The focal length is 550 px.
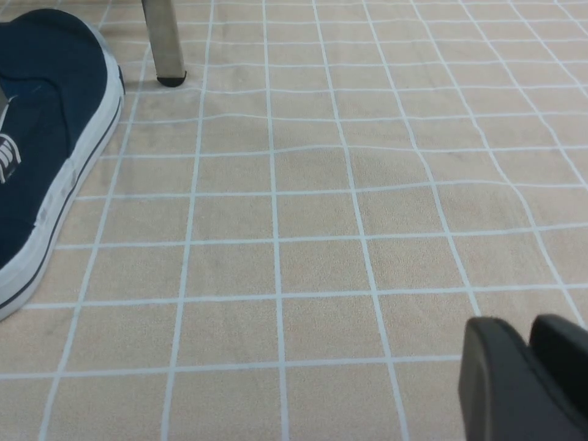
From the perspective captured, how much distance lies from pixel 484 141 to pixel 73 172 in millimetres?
274

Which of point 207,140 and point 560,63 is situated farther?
point 560,63

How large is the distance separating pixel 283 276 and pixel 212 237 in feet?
0.166

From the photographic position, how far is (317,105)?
1.401 ft

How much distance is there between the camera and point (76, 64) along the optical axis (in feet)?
1.148

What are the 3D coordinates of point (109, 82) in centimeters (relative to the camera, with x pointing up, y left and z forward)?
(9.2, 12.4, 37.2)

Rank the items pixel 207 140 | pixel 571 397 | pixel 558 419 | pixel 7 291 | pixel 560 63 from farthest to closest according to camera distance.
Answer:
pixel 560 63, pixel 207 140, pixel 7 291, pixel 571 397, pixel 558 419

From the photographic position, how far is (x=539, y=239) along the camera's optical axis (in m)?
0.324

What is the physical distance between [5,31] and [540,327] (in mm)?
331

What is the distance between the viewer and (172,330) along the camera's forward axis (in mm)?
274

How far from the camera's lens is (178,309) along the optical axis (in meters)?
0.283

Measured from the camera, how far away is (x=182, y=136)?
39.4 cm

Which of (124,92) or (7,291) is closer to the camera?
(7,291)

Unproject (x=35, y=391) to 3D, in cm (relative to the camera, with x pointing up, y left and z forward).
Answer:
(-7.7, 11.6, 24.8)

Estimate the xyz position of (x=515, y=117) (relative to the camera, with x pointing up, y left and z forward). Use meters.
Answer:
(0.076, -0.164, 0.416)

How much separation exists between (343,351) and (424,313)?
0.048m

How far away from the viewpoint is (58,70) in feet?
1.095

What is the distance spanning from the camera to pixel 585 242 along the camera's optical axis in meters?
0.323

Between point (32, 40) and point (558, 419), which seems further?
point (32, 40)

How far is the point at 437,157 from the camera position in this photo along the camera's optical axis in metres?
0.379

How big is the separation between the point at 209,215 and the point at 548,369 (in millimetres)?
250

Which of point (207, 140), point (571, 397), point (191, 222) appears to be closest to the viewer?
point (571, 397)

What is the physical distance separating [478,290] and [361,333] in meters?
0.070
